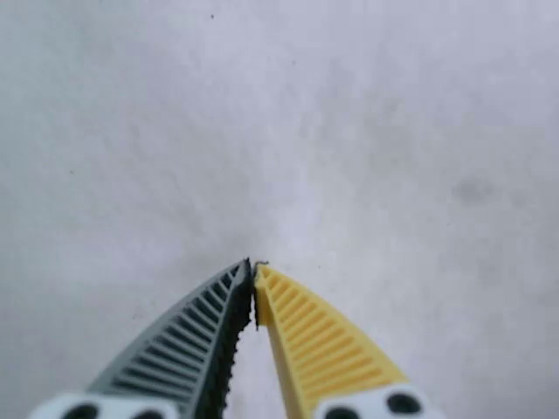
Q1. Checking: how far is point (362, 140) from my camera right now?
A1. It's 13.2 cm away.

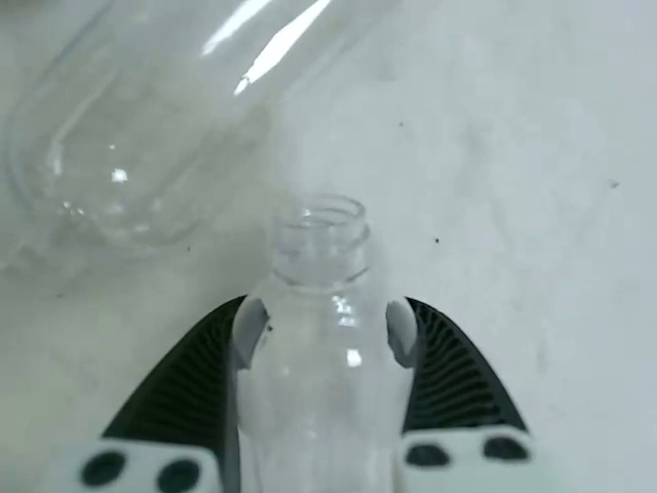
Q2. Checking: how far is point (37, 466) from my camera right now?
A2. It's 14.0 cm away.

